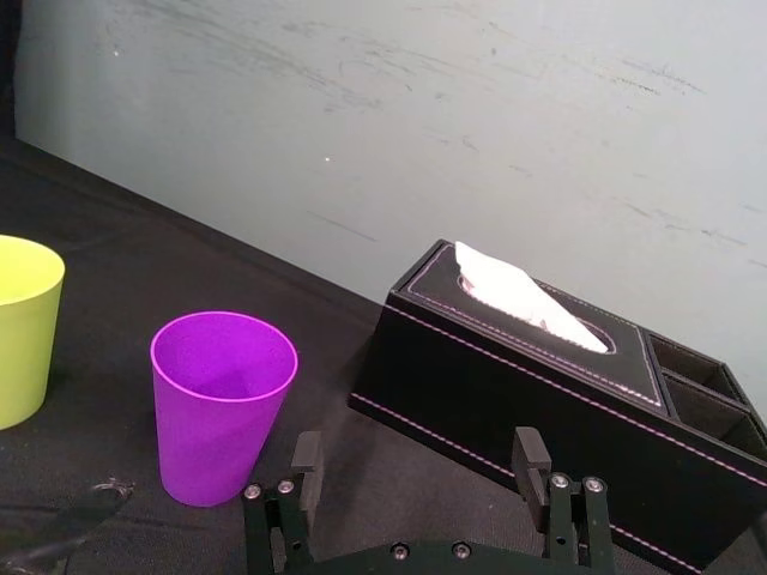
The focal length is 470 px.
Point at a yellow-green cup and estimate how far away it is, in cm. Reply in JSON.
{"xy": [24, 330], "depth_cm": 20.7}
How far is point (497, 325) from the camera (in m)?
0.288
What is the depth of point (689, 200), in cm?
56.5
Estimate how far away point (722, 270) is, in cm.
58.1
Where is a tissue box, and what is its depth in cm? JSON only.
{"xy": [539, 395], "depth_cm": 27.2}
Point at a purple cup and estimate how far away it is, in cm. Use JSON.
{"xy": [222, 403], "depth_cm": 18.6}
